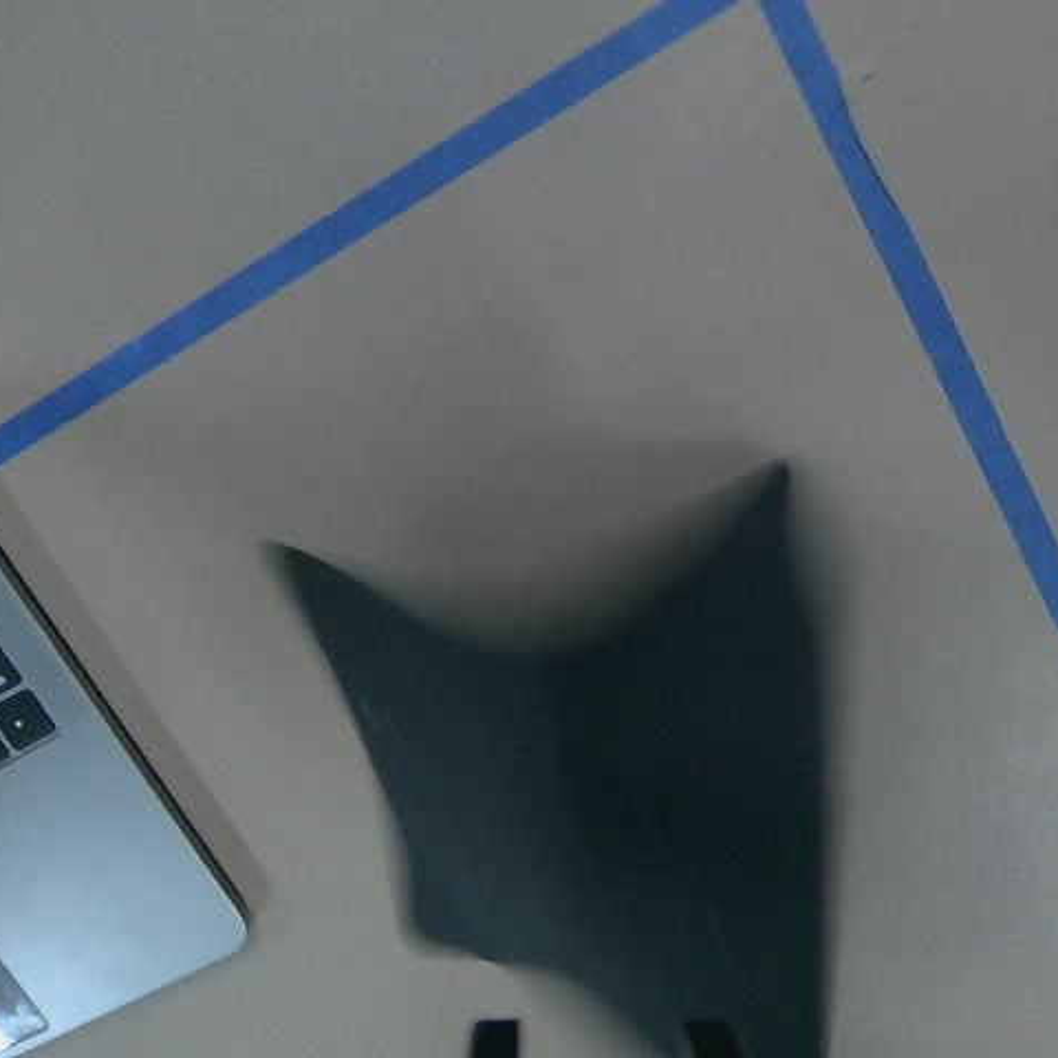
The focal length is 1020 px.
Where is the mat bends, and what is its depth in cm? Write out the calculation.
Location: (624, 774)
Edges: (398, 827), (824, 757)
Apparent span = sqrt((824 - 398)^2 + (827 - 757)^2) = 432 px
Real span: about 13.6 cm
Distance from the camera = focal length * real span / apparent span = 1020 * 13.6 / 432 = 32.1 cm
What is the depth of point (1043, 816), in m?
0.31
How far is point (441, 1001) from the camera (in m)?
0.34
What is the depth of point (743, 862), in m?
0.32
